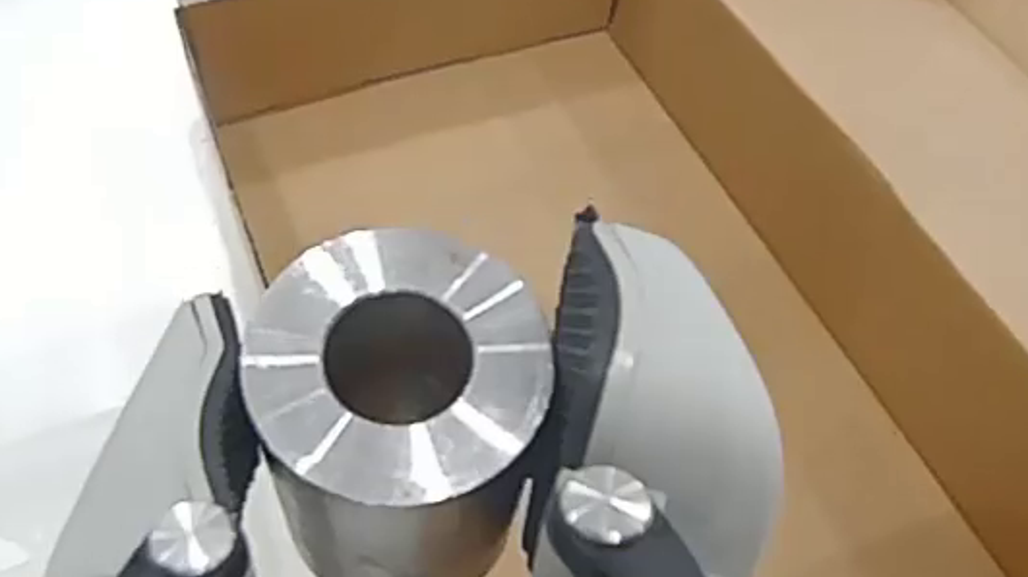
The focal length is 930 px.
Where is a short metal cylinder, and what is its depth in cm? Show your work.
Location: (415, 448)
Endpoints: (241, 369), (528, 458)
Size in pixels = √((528 − 241)² + (458 − 369)²) = 300 px
True size ≈ 3.6 cm
Distance from the camera = focal length × true size / size in pixels = 930 × 3.6 / 300 = 11.2 cm
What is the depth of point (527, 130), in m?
0.42
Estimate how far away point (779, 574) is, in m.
0.30
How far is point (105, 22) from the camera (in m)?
0.47
